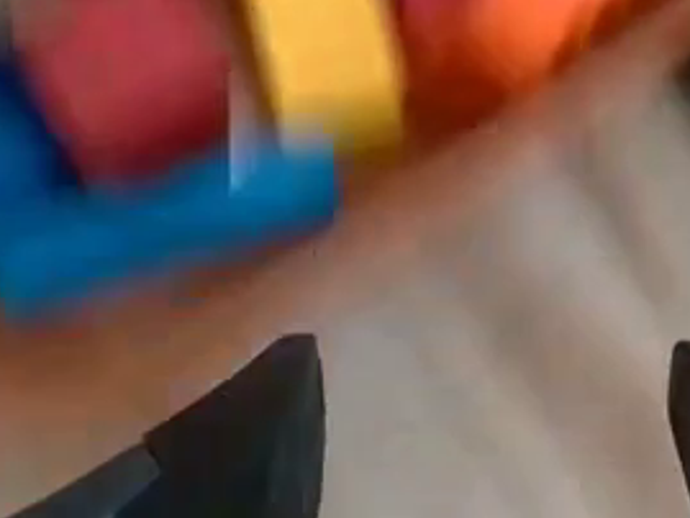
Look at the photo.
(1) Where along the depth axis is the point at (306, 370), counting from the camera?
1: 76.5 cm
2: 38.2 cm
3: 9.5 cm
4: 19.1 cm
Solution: 3
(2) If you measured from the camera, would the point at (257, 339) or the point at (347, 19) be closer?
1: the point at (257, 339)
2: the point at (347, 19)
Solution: 2
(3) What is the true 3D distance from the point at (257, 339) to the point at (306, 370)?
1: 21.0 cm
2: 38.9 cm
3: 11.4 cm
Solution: 3
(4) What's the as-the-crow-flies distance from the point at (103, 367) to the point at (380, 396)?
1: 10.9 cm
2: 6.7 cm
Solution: 2
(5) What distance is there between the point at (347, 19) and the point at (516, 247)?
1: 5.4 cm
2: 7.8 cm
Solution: 2
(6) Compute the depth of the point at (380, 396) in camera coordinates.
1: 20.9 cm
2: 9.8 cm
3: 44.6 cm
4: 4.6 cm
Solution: 1
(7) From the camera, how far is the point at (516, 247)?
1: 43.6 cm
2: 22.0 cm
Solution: 2
